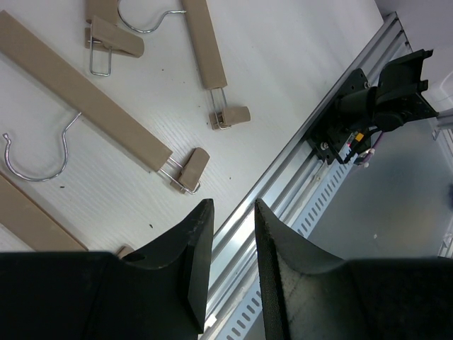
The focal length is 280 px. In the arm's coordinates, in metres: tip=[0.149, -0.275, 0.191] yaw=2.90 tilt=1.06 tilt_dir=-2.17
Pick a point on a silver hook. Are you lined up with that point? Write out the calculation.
Silver hook: at (11, 169)
Going straight down, the gripper lands at: (145, 200)
Offset right in the image ≈ -0.117 m
Offset up in the image ≈ 0.027 m
Image right, in the arm's axes = (cos(yaw), sin(yaw)) = (cos(2.90), sin(2.90)) = (-0.971, 0.239)
Image up, in the arm's axes = (-sin(yaw), cos(yaw)) = (-0.239, -0.971)
Move = offset right × image right + offset up × image up = -0.117 × (-0.971, 0.239) + 0.027 × (-0.239, -0.971) = (0.107, -0.054) m
Goal = tip + move = (0.149, -0.275) + (0.107, -0.054) = (0.256, -0.329) m
Length of the move = √(0.107² + (-0.054)²) = 0.120 m
Lined up (within 0.02 m)? 0.120 ≥ 0.02, so no
